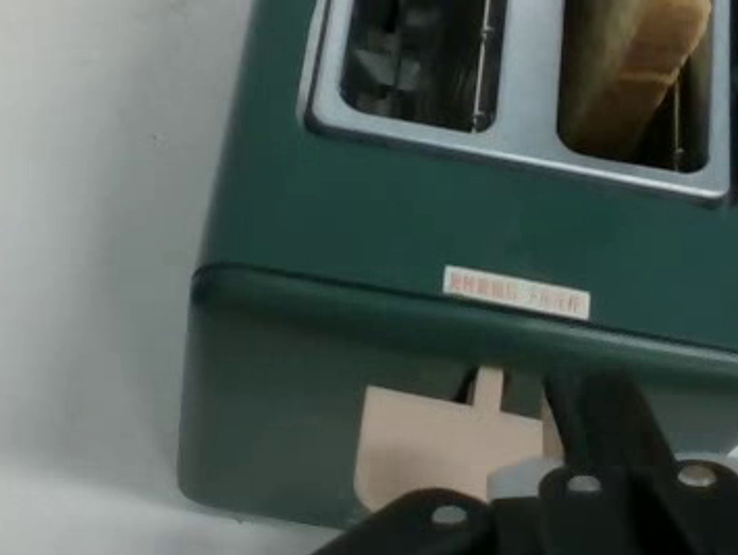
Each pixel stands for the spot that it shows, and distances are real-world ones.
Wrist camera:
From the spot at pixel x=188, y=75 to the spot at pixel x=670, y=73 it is 24.0 cm.
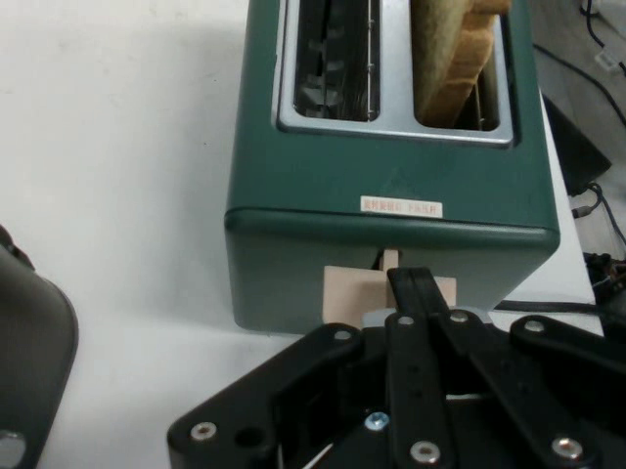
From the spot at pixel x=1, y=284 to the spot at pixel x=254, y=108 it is 13.8 cm.
